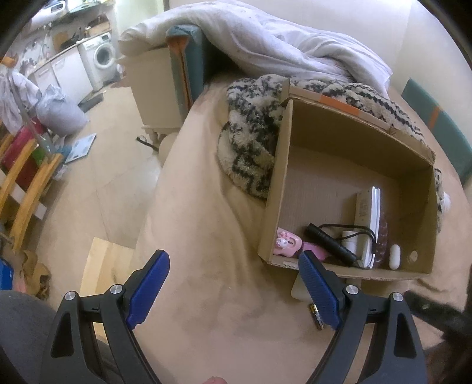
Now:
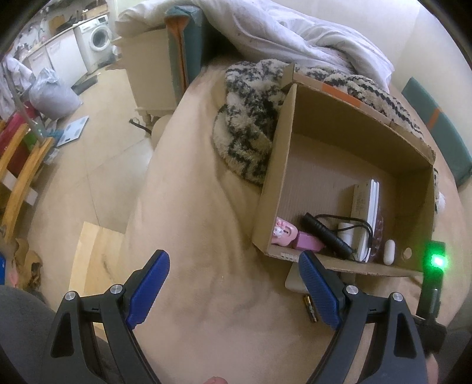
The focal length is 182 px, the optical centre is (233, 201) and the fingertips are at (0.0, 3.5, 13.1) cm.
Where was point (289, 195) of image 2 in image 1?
[293, 207]
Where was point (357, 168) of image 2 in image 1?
[359, 175]
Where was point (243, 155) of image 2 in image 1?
[247, 170]
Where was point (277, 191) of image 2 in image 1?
[278, 202]
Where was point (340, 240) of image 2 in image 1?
[343, 248]
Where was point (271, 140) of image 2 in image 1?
[273, 155]
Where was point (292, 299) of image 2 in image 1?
[299, 308]
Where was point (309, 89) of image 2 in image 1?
[304, 103]
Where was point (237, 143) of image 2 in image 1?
[240, 159]
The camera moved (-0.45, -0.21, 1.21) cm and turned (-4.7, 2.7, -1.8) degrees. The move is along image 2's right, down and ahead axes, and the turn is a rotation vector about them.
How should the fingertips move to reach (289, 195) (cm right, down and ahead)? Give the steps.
Same point in image 1: (293, 207)
Lens distortion: small
Without the rotation = (293, 207) rotated by (4.7, -2.7, 1.8) degrees = (284, 194)
Shift in x = 284 - 289 = -5 px, too small to triangulate
Depth by eye ≈ 25.4 cm
Right of the camera ≈ 8.0 cm
Down from the camera ≈ -0.9 cm
Offset = (right, down, depth) - fingertips = (8.0, -0.9, 25.4) - (0.0, 3.5, 13.1) = (8.0, -4.4, 12.3) cm
Between the fingers? no
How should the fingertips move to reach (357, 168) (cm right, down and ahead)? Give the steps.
Same point in image 1: (359, 175)
Lens distortion: too large to triangulate
Depth by eye ≈ 26.1 cm
Right of the camera ≈ 21.6 cm
Down from the camera ≈ -5.7 cm
Offset = (right, down, depth) - fingertips = (21.6, -5.7, 26.1) - (0.0, 3.5, 13.1) = (21.6, -9.2, 13.0) cm
Between the fingers? no
